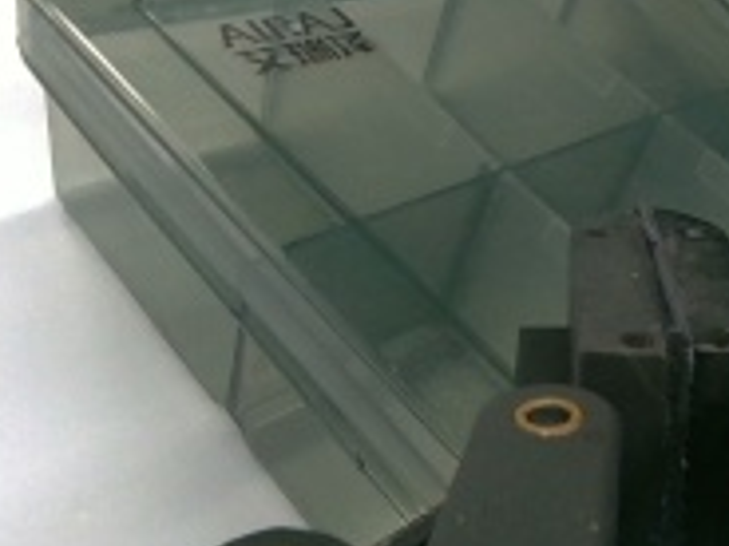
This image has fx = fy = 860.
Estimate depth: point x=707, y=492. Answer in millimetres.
Its depth is about 76 millimetres.
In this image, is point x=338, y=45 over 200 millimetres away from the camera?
no
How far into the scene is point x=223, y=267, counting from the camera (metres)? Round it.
It's 0.12 metres away.
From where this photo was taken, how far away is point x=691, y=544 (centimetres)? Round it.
It's about 8 centimetres away.
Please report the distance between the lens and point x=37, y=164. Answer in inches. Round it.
Around 7 inches.
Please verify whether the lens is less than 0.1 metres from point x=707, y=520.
yes
